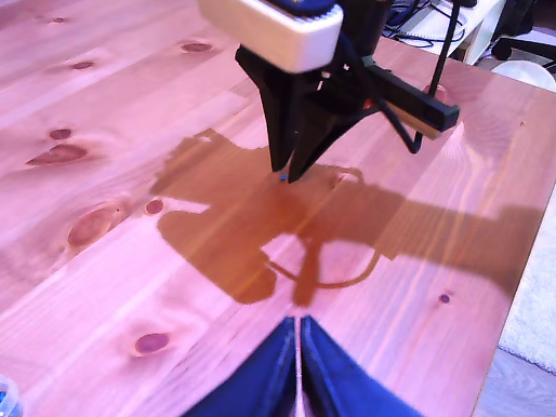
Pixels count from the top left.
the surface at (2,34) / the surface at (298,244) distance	14.8 in
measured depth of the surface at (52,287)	10.6 in
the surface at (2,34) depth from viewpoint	18.8 in
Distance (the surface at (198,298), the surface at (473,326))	6.1 in
